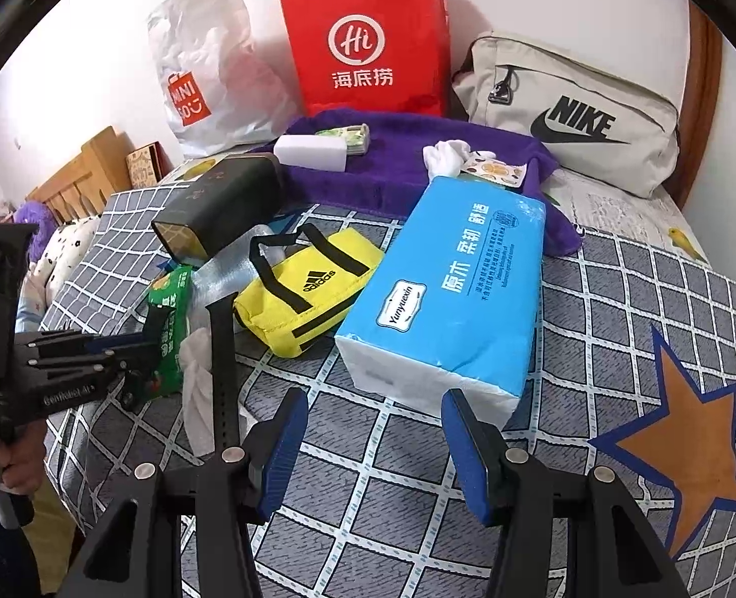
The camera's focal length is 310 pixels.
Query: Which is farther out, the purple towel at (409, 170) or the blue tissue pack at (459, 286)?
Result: The farther one is the purple towel.
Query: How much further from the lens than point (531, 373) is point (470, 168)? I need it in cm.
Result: Roughly 12.8 centimeters.
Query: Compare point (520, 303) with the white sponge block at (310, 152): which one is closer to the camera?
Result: Closer: point (520, 303)
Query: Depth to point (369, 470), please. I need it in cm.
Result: Roughly 14.5 centimeters.
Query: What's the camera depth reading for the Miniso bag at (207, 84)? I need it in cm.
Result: I'd estimate 34.6 centimeters.
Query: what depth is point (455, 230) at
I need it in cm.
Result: About 17.1 centimeters.
